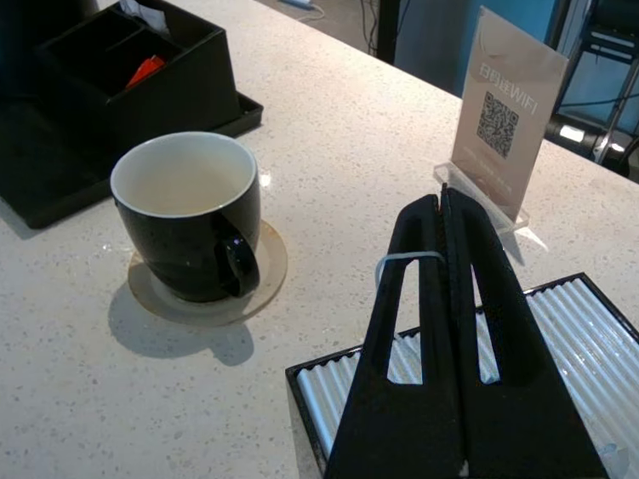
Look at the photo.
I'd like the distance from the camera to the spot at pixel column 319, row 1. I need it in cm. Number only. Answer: 278.7
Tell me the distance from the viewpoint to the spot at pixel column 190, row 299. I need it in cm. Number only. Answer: 41.1
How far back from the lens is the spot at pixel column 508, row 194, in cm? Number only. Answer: 45.2
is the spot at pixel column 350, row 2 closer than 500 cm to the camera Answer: Yep.
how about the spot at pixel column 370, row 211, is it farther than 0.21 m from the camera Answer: Yep.
